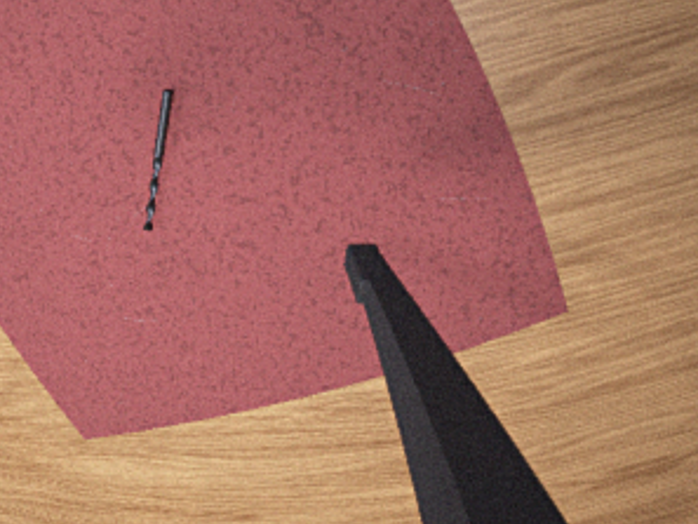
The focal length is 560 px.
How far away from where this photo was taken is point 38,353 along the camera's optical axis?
27.3cm

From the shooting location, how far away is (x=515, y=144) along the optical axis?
0.650 ft

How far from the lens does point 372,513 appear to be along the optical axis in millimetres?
303

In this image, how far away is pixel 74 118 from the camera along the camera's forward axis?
20.5 cm

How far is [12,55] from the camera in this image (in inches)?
7.56

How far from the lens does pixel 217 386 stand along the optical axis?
26.6cm

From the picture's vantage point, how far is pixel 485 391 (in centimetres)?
25.3

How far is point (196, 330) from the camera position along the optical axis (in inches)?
9.86

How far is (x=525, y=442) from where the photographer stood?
0.876ft

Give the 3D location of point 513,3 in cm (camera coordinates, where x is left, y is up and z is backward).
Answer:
(-6.1, 8.4, -17.4)
